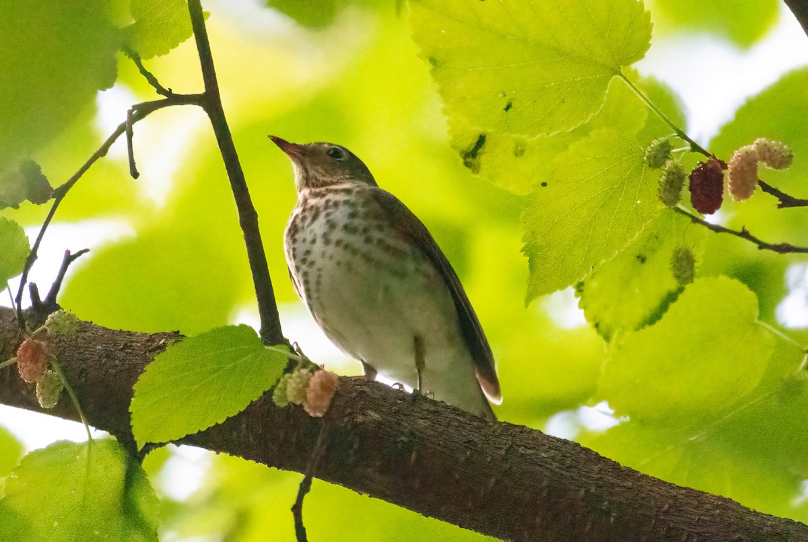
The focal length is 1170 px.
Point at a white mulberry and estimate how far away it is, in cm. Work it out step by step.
Position in the image: (743, 172)
Endpoints: (739, 200), (747, 145)
Apparent size = √((747 - 739)² + (200 - 145)²) = 56 px
Actual size ≈ 2.2 cm
Distance = focal length × actual size / apparent size = 1170 × 2.2 / 56 = 46.0 cm
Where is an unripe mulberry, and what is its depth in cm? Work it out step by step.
Position in the image: (707, 186)
Endpoints: (703, 213), (712, 157)
Apparent size = √((712 - 703)² + (213 - 157)²) = 57 px
Actual size ≈ 2.2 cm
Distance = focal length × actual size / apparent size = 1170 × 2.2 / 57 = 45.2 cm
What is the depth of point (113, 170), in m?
0.665
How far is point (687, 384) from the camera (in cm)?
52.7
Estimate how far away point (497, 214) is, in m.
0.679
